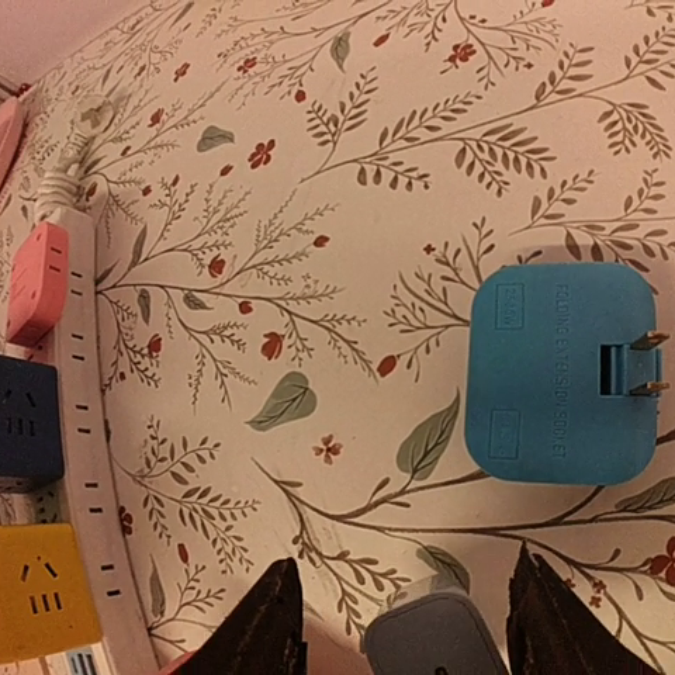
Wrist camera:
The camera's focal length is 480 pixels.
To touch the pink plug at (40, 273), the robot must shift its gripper 0.19 metres left, 0.03 metres up and 0.14 metres forward.
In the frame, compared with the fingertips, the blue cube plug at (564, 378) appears higher.
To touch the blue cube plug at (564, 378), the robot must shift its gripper 0.05 metres right, 0.02 metres up and 0.05 metres forward.
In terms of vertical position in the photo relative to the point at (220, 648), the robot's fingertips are further up.
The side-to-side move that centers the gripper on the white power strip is 0.18 metres left.
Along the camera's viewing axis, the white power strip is 0.22 metres out.
